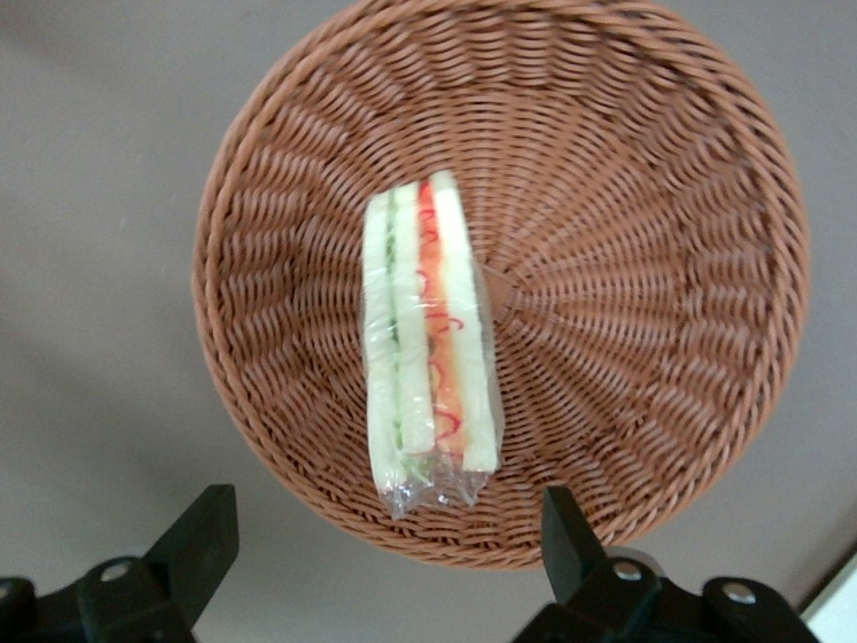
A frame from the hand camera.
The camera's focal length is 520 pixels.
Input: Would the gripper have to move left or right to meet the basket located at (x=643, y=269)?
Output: Right.
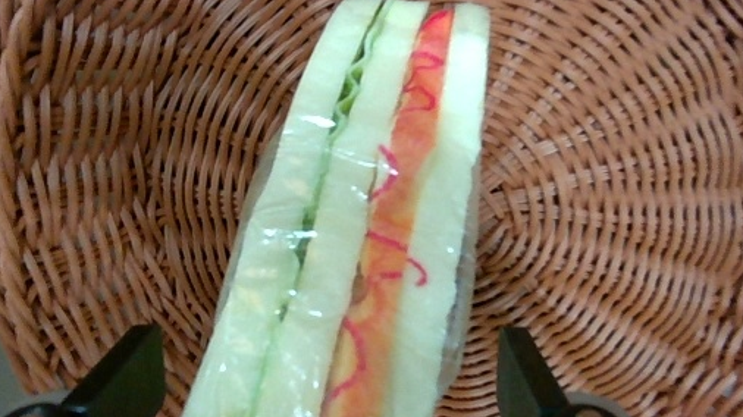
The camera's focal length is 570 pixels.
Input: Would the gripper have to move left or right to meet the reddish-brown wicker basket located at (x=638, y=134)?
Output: Right.
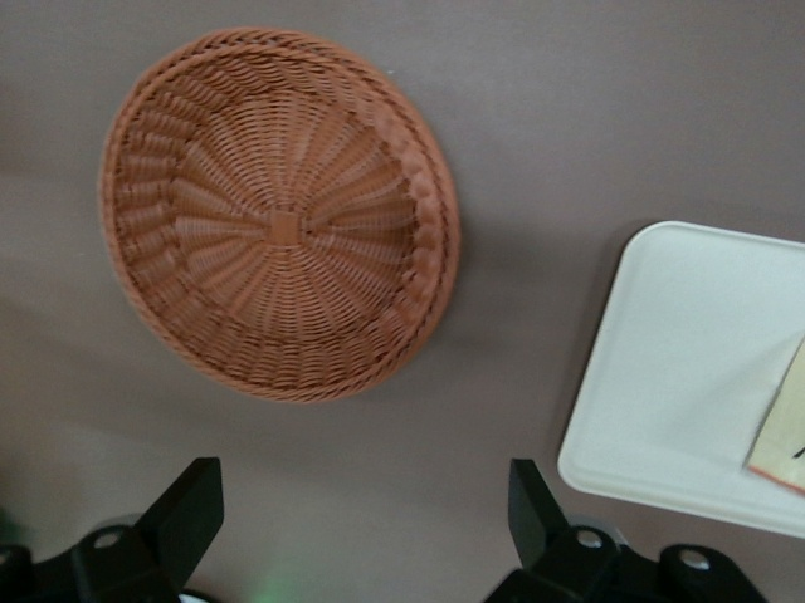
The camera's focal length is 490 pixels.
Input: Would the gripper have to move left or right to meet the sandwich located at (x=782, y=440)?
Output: Right.
